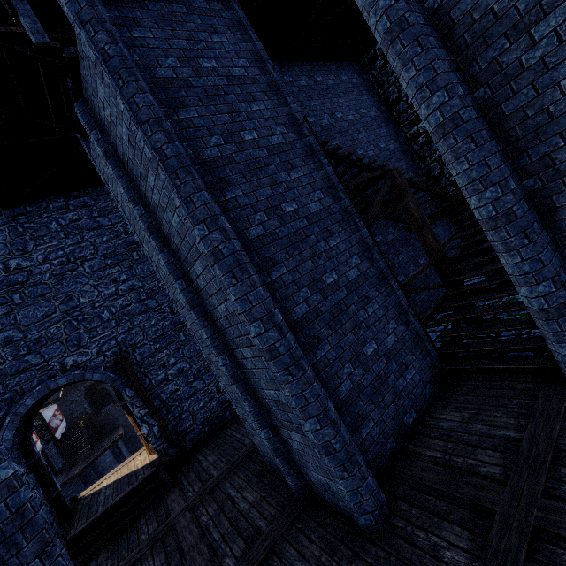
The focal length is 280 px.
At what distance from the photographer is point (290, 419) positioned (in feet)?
13.8

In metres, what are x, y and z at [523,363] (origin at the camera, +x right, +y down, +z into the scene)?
(4.11, 1.36, 4.82)

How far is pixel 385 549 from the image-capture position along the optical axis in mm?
3559

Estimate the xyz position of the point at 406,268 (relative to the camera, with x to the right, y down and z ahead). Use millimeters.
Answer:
(4206, -497, 9648)

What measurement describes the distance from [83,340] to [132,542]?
18.6 feet

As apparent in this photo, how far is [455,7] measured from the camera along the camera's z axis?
3961mm

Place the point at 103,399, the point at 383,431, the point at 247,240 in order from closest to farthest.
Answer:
the point at 247,240 → the point at 383,431 → the point at 103,399

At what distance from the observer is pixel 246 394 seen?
4945 millimetres

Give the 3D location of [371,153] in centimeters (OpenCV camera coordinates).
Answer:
(329, -479, 1046)

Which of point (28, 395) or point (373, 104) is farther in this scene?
point (373, 104)

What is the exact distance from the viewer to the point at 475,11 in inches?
151

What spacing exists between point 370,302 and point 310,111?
7216 millimetres

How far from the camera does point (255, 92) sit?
5.54 m

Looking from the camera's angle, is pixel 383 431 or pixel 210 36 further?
pixel 210 36

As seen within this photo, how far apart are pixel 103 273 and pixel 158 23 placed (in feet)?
25.1

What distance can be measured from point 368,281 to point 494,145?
2859 mm

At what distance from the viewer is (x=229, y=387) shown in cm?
600

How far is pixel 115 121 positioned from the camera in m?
4.29

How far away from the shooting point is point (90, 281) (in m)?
9.58

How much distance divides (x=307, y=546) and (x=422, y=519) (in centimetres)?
173

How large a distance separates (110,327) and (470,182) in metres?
10.5

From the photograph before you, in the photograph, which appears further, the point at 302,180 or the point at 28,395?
the point at 28,395

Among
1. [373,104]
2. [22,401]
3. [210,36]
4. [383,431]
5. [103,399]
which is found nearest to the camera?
[383,431]
